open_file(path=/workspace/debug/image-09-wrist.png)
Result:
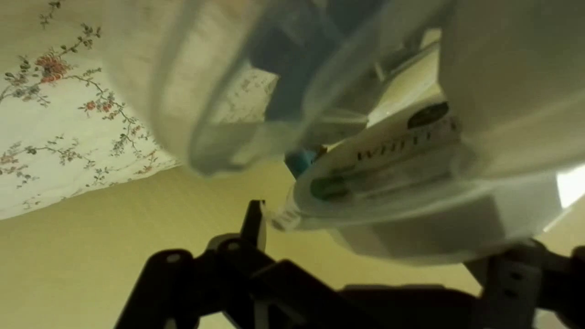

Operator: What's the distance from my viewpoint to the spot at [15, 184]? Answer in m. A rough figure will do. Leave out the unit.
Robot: 0.48
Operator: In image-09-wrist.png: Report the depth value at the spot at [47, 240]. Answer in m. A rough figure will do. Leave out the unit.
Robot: 0.85
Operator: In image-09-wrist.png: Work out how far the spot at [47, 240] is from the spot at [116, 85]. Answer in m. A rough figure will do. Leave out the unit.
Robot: 0.63
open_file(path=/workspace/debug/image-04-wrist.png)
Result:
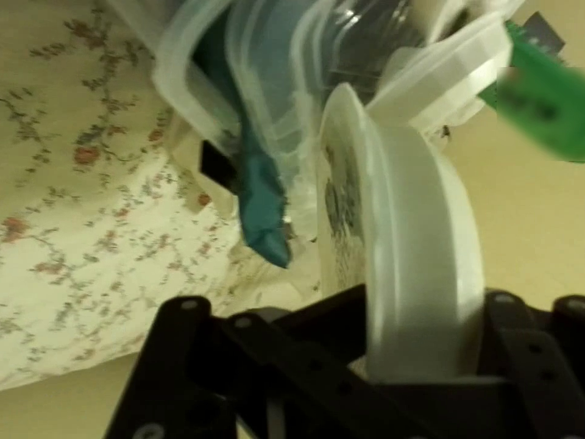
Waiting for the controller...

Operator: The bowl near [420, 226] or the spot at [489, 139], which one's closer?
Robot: bowl near [420, 226]
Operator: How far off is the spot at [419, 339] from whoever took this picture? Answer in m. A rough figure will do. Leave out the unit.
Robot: 0.11
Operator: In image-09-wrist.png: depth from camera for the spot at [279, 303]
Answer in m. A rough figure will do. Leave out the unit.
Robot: 0.09
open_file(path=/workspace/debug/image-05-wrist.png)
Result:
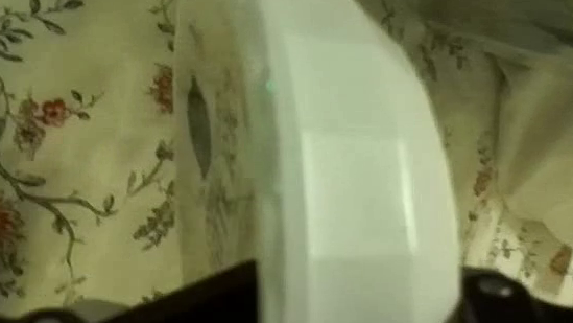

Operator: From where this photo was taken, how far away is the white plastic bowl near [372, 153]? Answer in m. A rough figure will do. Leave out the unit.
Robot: 0.13
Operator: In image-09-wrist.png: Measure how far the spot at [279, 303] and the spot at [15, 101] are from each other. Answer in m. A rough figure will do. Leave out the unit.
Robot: 0.44
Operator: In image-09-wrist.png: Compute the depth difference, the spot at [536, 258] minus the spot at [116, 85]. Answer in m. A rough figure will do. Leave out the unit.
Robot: -0.35
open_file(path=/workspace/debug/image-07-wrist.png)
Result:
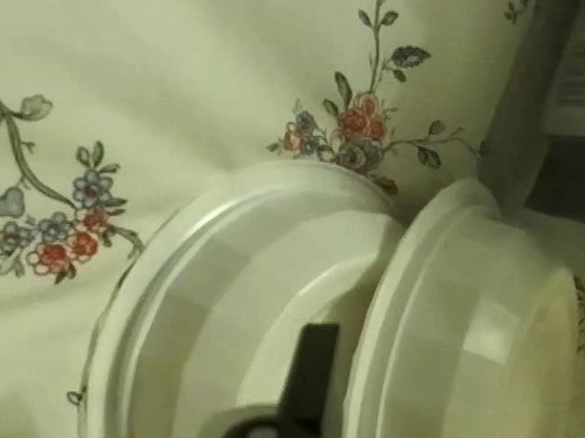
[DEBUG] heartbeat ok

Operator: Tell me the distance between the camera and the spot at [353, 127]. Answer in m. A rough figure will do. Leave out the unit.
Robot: 0.26
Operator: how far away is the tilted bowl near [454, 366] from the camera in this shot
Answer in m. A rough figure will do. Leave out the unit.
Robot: 0.22
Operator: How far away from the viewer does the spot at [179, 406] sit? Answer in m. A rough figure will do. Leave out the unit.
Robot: 0.22
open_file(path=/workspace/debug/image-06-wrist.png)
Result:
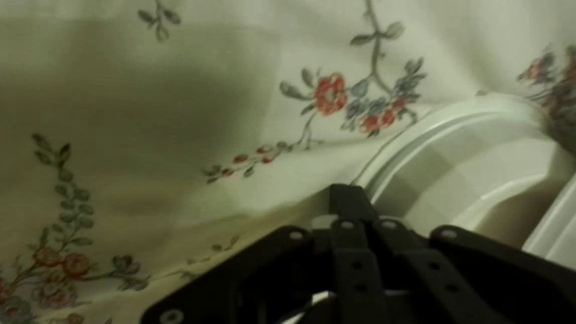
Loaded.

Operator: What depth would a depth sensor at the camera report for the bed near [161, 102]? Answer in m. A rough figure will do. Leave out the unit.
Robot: 0.13
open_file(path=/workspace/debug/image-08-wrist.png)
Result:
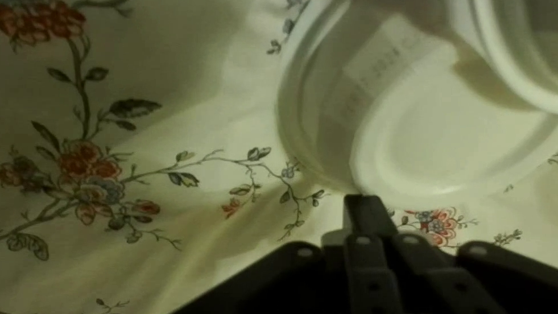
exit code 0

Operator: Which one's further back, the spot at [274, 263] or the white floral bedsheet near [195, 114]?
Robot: white floral bedsheet near [195, 114]
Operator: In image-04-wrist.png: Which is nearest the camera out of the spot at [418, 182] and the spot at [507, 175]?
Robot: spot at [418, 182]
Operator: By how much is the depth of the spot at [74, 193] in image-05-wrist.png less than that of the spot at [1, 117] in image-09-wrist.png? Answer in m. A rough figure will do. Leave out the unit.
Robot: 0.10
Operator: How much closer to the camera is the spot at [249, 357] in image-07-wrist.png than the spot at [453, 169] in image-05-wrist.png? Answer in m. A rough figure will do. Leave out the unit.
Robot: 0.36
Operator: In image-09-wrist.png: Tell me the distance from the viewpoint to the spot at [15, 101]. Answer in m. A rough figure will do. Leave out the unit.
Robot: 0.38
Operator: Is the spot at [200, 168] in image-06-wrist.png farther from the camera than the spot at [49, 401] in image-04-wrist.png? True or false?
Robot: False
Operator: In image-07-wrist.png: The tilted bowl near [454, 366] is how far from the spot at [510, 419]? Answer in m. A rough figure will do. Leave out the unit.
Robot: 0.03
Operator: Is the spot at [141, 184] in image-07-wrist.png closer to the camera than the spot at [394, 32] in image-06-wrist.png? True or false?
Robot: False
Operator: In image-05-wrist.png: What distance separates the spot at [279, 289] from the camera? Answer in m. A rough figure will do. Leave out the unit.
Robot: 0.12
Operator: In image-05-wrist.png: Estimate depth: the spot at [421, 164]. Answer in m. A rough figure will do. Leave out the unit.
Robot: 0.13
